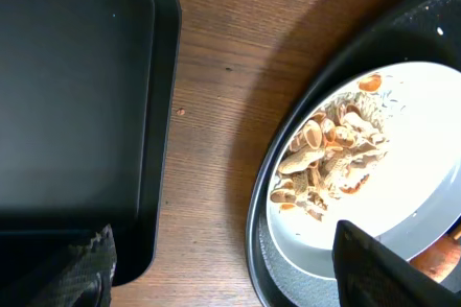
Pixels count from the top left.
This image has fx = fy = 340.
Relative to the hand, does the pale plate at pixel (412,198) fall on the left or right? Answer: Right
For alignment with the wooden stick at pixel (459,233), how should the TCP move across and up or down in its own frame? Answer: 22.3 cm right; 16.7 cm down
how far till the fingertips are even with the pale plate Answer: About 16.2 cm
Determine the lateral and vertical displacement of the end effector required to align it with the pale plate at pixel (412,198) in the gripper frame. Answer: 16.1 cm right; 11.8 cm down
